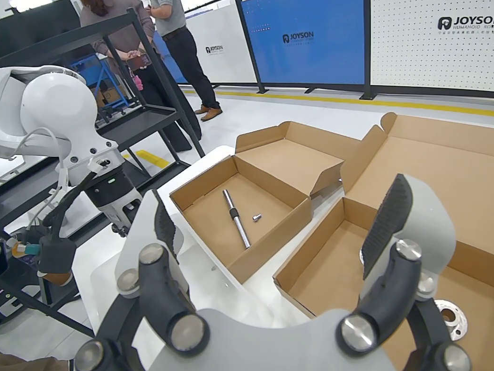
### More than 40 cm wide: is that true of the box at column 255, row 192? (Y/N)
N

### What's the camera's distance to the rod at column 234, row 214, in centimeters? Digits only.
54.3

